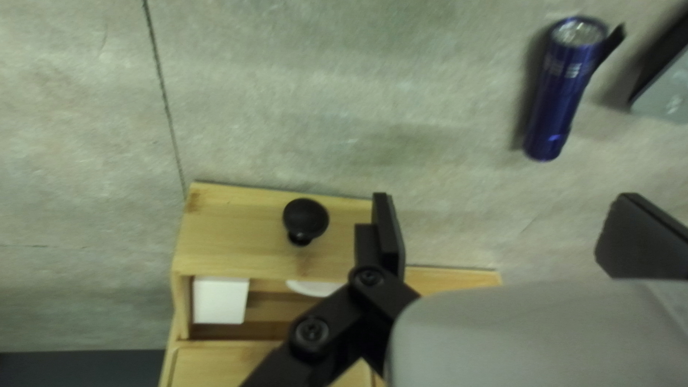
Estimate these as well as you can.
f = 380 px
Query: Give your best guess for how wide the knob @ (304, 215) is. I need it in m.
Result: around 0.030 meters
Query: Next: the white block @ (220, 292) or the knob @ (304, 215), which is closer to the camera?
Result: the knob
